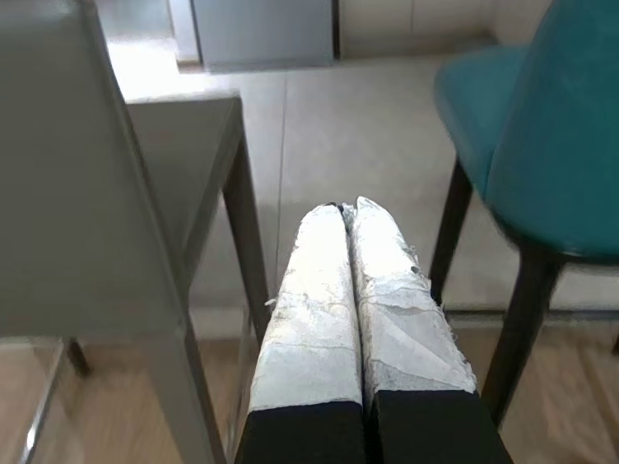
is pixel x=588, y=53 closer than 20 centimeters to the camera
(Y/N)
N

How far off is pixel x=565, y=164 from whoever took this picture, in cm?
41.7 centimeters

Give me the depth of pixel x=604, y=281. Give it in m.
1.242 meters

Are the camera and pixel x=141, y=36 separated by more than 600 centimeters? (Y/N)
N

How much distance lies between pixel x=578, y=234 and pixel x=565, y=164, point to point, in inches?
2.7 inches

